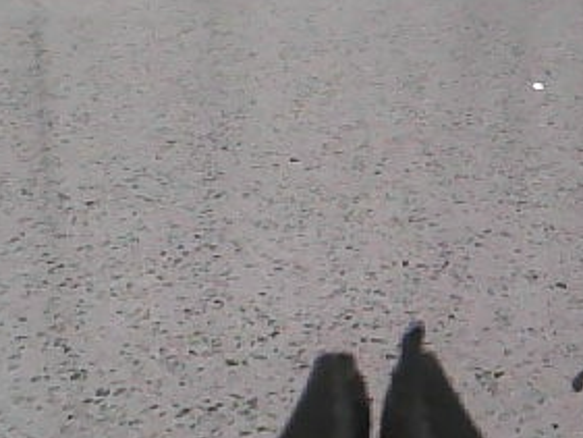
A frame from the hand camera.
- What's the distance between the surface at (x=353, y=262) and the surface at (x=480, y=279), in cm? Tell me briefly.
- 3.8 centimetres
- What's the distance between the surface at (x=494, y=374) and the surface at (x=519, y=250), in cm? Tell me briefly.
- 6.3 centimetres
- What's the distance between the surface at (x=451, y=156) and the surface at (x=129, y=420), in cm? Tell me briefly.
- 16.9 centimetres
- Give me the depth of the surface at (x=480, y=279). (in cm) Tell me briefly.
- About 29.8 centimetres.
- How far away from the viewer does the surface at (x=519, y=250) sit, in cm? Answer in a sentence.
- It's roughly 31.2 centimetres from the lens.
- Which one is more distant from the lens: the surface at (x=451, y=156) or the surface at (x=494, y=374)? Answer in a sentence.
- The surface at (x=451, y=156) sits farther back.
